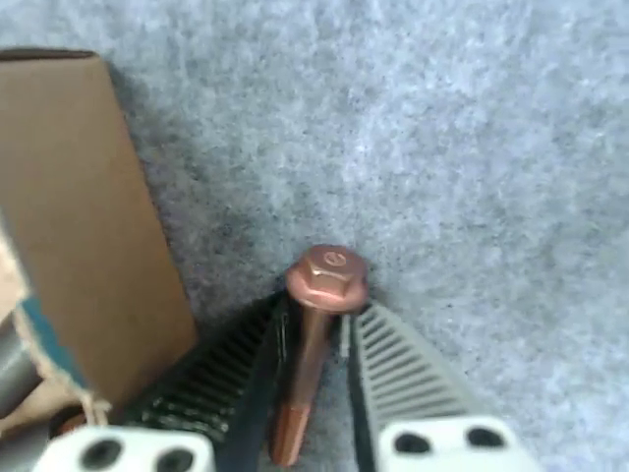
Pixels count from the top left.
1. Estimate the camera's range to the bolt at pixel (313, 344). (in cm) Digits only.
11.3
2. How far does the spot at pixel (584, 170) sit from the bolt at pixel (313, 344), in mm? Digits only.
76
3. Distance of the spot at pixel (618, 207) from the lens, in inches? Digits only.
4.1
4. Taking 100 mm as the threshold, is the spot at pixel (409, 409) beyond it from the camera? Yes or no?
No.
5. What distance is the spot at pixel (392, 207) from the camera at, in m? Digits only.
0.106
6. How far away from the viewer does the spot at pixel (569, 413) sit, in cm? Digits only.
13.1
